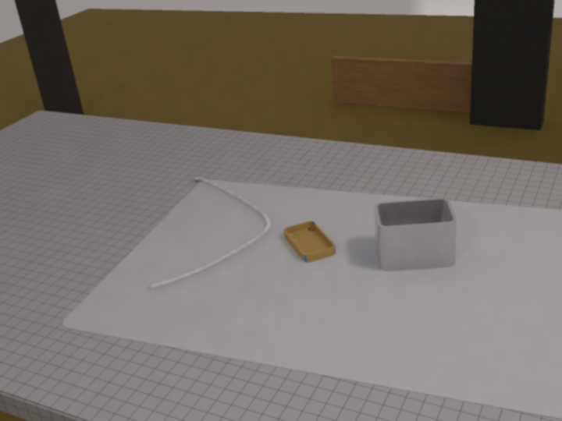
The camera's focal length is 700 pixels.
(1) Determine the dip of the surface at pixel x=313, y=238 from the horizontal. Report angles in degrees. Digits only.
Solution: 0
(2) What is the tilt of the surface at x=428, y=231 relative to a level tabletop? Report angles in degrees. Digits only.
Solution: 90
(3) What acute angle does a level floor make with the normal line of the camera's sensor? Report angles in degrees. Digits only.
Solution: 29
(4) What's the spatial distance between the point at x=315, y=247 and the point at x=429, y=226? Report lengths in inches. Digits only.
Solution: 6
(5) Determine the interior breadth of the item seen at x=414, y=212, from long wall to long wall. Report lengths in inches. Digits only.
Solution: 2
